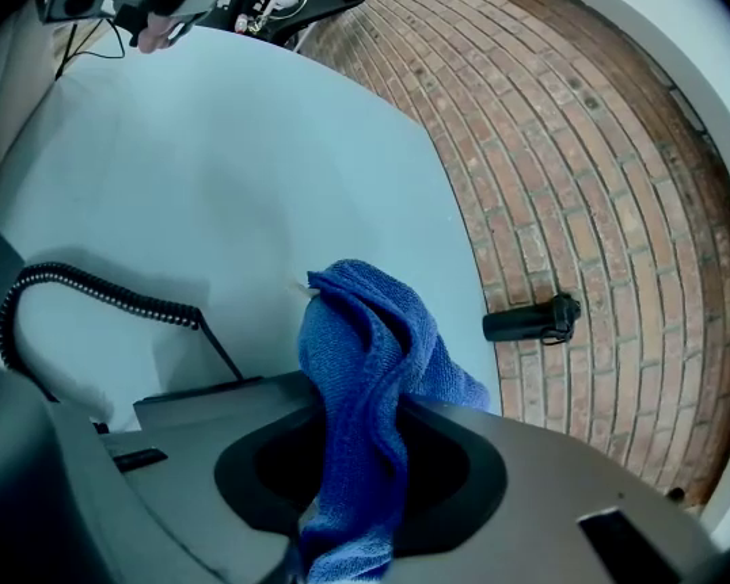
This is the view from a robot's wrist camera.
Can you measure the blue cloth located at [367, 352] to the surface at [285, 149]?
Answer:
243 millimetres
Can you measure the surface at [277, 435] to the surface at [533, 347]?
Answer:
559 millimetres
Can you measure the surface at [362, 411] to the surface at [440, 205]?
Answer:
469 millimetres
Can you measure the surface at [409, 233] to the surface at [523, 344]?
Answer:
399 millimetres
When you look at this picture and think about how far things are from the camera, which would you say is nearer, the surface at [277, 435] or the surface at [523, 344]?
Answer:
the surface at [277, 435]
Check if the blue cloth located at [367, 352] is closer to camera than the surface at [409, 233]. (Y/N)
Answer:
Y
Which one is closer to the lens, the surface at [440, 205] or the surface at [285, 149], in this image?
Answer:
the surface at [285, 149]
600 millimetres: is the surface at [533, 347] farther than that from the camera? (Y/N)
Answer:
N
